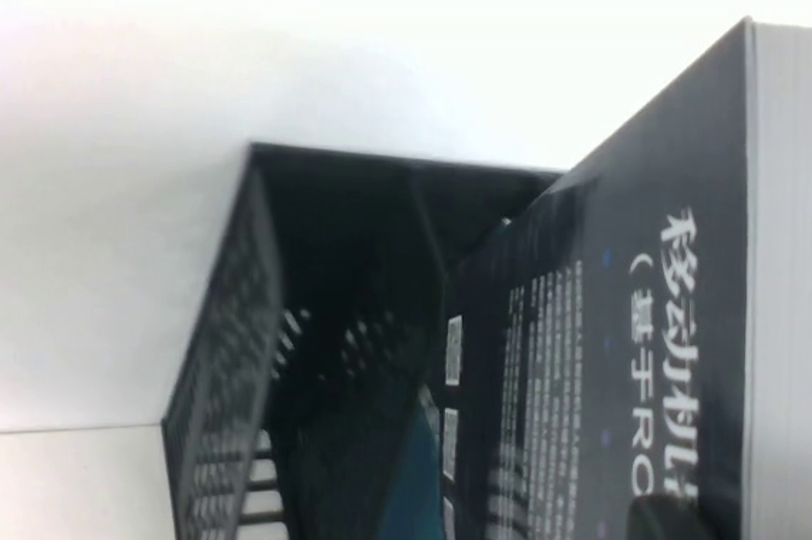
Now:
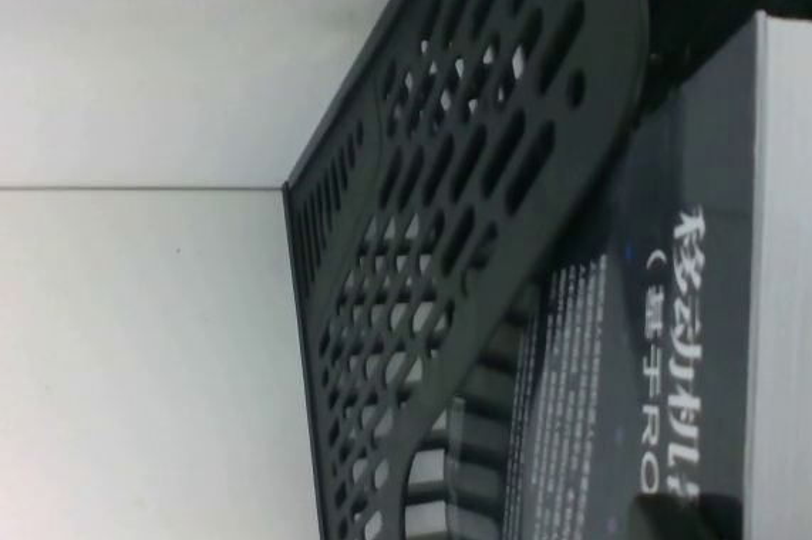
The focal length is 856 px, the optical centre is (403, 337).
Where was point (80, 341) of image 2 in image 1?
[1, 537]
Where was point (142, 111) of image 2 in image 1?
[49, 367]
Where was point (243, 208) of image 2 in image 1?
[124, 436]
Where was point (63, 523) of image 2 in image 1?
out of view
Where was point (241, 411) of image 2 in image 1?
out of view
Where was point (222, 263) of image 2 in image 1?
[108, 475]
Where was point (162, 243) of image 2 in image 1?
[64, 465]
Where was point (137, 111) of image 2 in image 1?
[45, 367]
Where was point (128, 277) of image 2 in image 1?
[38, 490]
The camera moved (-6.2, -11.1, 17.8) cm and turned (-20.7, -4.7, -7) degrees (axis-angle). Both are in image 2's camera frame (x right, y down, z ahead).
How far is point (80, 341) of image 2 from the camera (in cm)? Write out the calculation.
Same point in image 1: (1, 537)
Lens distortion: small
Corrected for the turn = (1, 537) rotated by (20.7, 4.7, 7) degrees = (85, 178)
Parallax in y = 178 - 341 = -163 px
Pixels from centre = 178 - 337 = -159 px
Depth = (focal length × move down - pixels from centre × move ahead) / parallax = (856 × (-11.1) - (-159) × 17.8) / (-163) = (-9501.6 - (-2830.2)) / (-163) = -6671.4 / (-163) = 40.9 cm
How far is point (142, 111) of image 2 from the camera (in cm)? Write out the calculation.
Same point in image 1: (49, 367)
Lens distortion: small
Corrected for the turn = (49, 367) rotated by (20.7, 4.7, 7) degrees = (128, 10)
Parallax in y = 10 - 111 = -101 px
Pixels from centre = 10 - 337 = -327 px
Depth = (focal length × move down - pixels from centre × move ahead) / parallax = (856 × (-11.1) - (-327) × 17.8) / (-101) = (-9501.6 - (-5820.6)) / (-101) = -3681 / (-101) = 36.4 cm
